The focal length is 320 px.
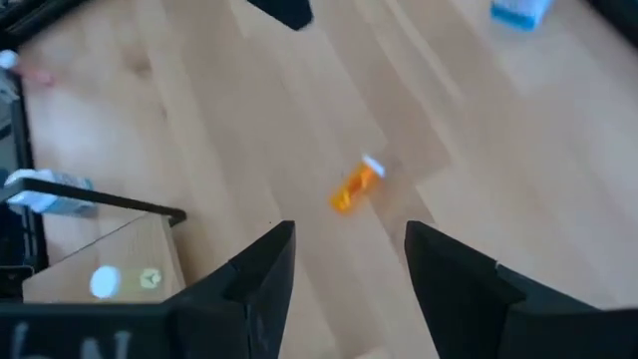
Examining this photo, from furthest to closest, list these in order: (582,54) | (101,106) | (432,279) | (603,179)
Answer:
1. (101,106)
2. (582,54)
3. (603,179)
4. (432,279)

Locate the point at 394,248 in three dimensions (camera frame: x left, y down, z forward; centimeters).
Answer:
(-7.6, 7.1, 32.0)

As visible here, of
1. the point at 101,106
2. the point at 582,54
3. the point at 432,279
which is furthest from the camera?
the point at 101,106

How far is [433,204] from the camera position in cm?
32.1

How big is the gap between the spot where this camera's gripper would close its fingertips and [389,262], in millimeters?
226

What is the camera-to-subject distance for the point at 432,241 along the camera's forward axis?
0.281ft

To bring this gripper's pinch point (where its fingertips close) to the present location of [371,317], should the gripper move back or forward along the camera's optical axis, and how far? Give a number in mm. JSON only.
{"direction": "forward", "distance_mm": 197}

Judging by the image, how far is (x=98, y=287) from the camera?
27.8 cm

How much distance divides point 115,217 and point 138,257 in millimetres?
113

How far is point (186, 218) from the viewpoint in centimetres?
39.4

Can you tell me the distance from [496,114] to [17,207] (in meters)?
0.65

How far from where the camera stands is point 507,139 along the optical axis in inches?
12.47

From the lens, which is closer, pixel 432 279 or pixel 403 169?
pixel 432 279

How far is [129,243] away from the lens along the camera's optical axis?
35.2 cm

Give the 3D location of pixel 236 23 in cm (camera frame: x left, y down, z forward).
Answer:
(11.2, -21.3, 44.6)

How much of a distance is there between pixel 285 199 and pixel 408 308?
16.8 centimetres

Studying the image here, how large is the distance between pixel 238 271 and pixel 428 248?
0.160 feet

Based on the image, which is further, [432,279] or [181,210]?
[181,210]

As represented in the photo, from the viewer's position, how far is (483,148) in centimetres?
32.1

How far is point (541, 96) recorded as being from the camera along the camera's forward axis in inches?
12.54

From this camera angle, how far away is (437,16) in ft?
1.21

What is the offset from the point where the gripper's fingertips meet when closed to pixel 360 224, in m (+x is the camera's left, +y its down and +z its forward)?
(-0.034, 0.031, 0.228)

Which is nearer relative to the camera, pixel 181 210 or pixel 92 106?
pixel 181 210

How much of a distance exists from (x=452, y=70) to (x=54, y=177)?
1.602 ft

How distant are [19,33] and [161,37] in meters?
0.29

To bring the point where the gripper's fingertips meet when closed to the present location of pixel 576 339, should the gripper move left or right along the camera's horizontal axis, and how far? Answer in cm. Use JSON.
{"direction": "right", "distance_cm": 2.4}

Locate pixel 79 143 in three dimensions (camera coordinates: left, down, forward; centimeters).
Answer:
(35.0, -5.0, 47.1)
